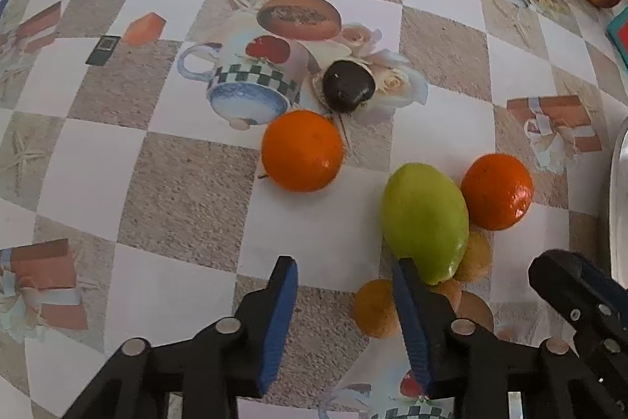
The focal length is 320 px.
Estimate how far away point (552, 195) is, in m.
0.18
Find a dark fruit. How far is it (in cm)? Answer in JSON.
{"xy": [349, 84], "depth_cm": 15.3}
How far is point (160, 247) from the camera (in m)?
0.14
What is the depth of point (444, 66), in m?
0.19
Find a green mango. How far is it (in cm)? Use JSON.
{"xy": [424, 214], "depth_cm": 12.6}
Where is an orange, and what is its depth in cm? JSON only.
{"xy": [302, 153], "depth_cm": 13.0}
